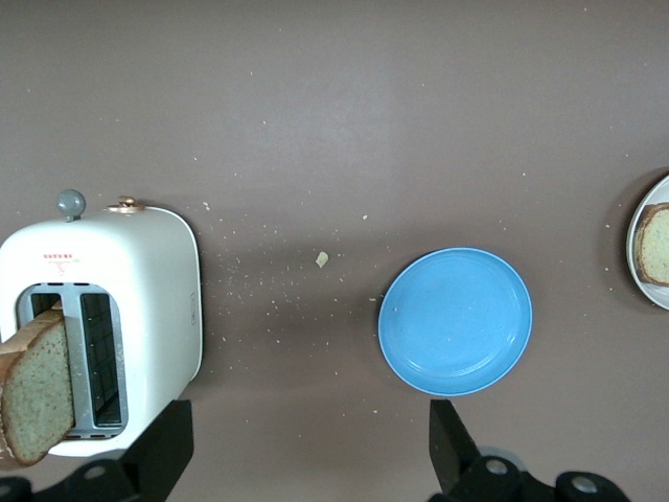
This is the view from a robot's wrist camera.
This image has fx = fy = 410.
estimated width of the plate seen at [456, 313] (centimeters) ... 19.7
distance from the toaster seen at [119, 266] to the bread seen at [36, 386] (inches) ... 4.5
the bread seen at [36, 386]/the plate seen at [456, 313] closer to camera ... bread
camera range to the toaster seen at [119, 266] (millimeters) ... 345
